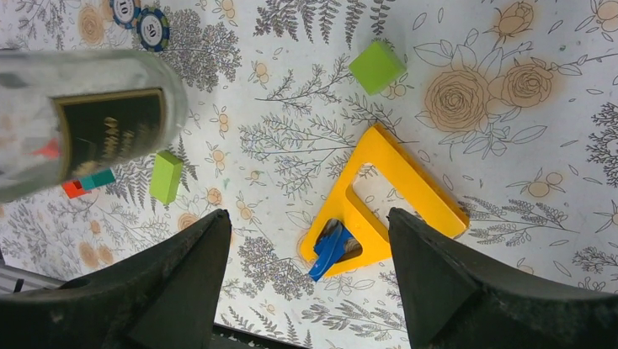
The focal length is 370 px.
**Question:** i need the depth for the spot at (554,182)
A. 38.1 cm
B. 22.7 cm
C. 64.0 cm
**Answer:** B.

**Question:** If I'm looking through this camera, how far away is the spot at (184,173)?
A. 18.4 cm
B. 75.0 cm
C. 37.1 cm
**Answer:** C.

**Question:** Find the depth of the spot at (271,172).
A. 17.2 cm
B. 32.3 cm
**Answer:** B.

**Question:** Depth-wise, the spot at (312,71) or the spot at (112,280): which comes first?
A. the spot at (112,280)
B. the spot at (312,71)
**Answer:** A.

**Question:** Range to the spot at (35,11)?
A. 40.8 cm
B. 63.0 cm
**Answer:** A.

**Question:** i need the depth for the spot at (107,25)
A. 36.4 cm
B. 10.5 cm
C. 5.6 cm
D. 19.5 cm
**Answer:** A.

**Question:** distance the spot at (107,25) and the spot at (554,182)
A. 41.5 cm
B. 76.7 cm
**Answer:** A.

